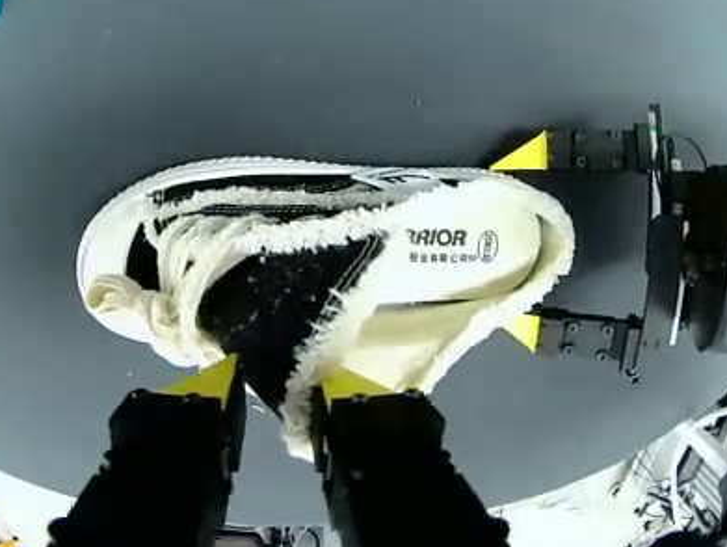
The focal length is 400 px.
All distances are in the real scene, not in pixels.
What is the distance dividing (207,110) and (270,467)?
246 millimetres

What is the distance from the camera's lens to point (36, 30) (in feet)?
0.531

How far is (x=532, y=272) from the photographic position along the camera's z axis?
199 mm

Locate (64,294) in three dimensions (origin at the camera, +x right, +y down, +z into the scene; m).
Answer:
(-0.202, 0.022, 0.213)

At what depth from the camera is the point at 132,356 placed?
228mm

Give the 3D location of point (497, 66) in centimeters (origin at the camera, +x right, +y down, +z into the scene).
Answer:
(8.6, -11.8, 20.3)

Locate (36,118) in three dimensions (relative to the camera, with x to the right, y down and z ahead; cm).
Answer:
(-21.6, -10.0, 18.0)

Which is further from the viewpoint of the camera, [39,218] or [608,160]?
[39,218]

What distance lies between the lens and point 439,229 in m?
0.196

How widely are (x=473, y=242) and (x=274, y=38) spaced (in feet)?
0.511

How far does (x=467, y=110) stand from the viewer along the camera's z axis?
0.208 meters

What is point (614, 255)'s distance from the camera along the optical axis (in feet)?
0.791

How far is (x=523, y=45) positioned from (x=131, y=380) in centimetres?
34.1

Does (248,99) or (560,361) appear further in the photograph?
(560,361)

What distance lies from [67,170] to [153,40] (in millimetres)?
102

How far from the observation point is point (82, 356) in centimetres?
22.6

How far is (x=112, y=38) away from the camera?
174 millimetres

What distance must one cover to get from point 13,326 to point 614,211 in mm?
454

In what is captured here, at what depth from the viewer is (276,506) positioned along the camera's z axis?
0.887 feet

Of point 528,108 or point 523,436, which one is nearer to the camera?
point 528,108

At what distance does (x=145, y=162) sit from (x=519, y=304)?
22.1cm
